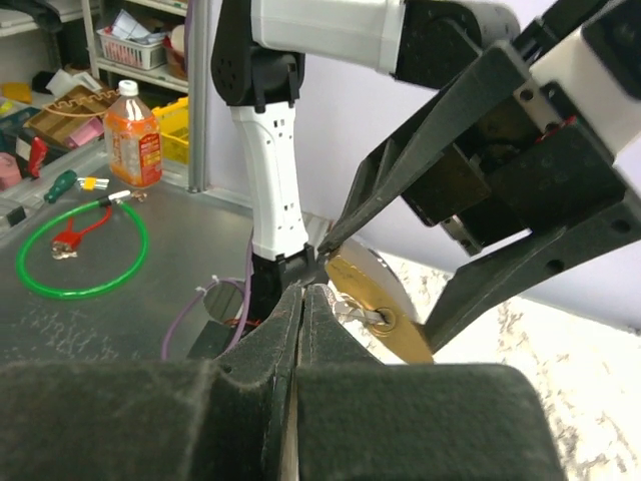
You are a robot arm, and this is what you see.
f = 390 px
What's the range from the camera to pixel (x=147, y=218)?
Close to 74.5 centimeters.

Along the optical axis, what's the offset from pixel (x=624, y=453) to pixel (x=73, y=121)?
Around 126.8 centimeters, I think.

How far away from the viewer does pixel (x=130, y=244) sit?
Around 68.3 centimeters.

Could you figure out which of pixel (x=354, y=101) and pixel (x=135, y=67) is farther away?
It's pixel (x=135, y=67).

